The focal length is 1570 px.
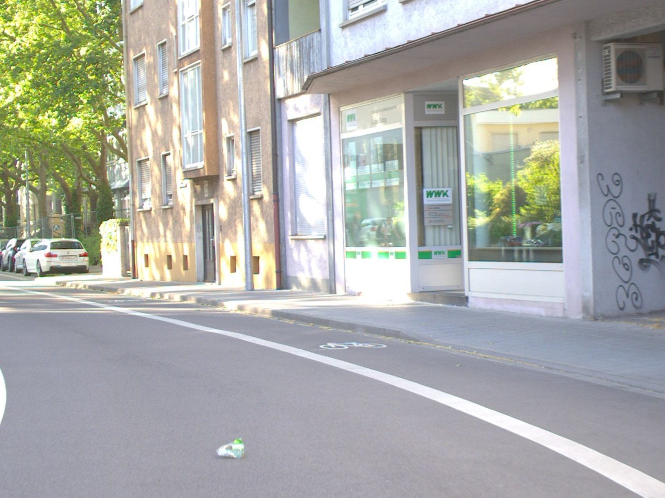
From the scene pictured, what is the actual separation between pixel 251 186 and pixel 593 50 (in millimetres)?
16775

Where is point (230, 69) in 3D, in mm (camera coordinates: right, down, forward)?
(-2387, -4177, 36838)

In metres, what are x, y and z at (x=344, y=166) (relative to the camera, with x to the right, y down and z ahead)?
(0.21, -1.51, 29.09)

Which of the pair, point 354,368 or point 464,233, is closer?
point 354,368

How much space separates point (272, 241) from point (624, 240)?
15.3 meters

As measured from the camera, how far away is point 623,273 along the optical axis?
64.0ft

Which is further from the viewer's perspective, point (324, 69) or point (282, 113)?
point (282, 113)

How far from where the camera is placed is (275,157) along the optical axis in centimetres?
3333

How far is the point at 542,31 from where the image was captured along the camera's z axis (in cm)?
2090

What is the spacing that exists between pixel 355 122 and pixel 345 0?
230cm

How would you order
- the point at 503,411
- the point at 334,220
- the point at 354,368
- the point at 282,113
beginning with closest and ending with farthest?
the point at 503,411 < the point at 354,368 < the point at 334,220 < the point at 282,113

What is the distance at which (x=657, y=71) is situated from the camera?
62.9ft

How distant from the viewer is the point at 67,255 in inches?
2305

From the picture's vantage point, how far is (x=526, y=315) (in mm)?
20264

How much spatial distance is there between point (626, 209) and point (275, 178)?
585 inches

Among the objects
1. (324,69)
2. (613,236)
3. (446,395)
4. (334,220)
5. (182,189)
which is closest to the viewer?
(446,395)

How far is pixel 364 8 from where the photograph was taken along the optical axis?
28367mm

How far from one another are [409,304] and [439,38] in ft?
13.1

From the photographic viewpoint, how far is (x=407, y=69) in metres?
25.7

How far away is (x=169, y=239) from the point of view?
44042 mm

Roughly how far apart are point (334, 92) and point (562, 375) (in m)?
16.1

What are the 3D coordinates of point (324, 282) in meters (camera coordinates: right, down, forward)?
(-0.17, 0.64, 30.82)

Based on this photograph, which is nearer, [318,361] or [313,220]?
[318,361]
